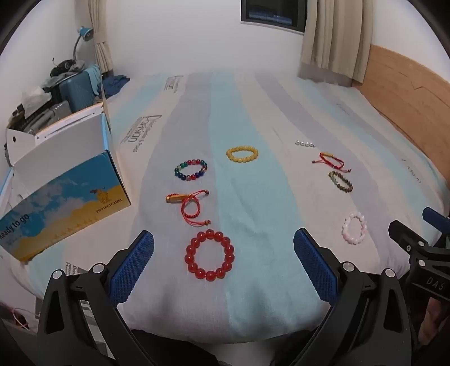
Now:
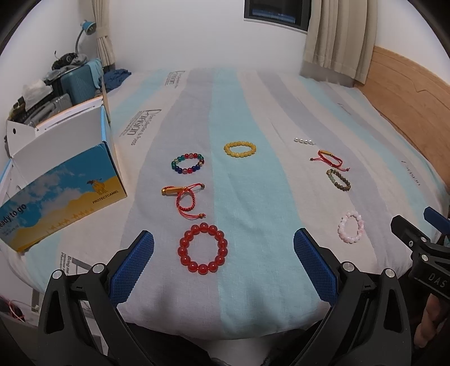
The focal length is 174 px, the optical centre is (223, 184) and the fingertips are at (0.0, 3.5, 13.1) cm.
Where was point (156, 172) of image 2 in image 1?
[159, 179]
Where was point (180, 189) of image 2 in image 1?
[185, 197]
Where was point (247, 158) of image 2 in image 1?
[250, 163]
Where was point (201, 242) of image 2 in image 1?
[207, 249]
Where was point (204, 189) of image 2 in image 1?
[209, 195]
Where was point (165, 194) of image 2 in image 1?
[170, 201]
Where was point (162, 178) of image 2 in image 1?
[165, 185]
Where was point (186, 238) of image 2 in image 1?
[192, 245]
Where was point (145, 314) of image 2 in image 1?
[152, 320]
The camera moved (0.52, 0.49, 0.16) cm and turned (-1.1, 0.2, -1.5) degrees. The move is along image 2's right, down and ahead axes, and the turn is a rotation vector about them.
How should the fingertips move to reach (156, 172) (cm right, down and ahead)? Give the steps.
In image 1: (159, 179)
Lens distortion: small
Corrected for the turn = (159, 179) rotated by (1.1, -0.2, 1.5) degrees = (158, 174)
Parallax in x = 158 - 156 = 2 px, too small to triangulate
Estimated depth ≈ 32.1 cm
Right of the camera ≈ -13.2 cm
Down from the camera ≈ -2.4 cm
From the fingertips = (right, down, depth) - fingertips = (-13.2, -2.4, 32.1) - (0.0, 3.5, 13.1) = (-13.2, -5.9, 19.0) cm
If I closed now, would that point be between the fingertips? no
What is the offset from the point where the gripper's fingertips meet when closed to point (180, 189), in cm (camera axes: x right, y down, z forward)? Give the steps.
In image 1: (185, 197)
Lens distortion: small
Corrected for the turn = (185, 197) rotated by (1.1, -0.2, 1.5) degrees = (184, 193)
Parallax in x = 184 - 180 = 4 px, too small to triangulate
Estimated depth ≈ 27.9 cm
Right of the camera = (x - centre x) × depth / focal length = (180 - 223) × 27.9 / 174 = -6.9 cm
Down from the camera = (y - centre y) × depth / focal length = (189 - 184) × 27.9 / 174 = 0.8 cm
From the fingertips = (right, down, depth) - fingertips = (-6.9, 0.8, 27.9) - (0.0, 3.5, 13.1) = (-6.9, -2.7, 14.8) cm
If I closed now, would that point be between the fingertips? no
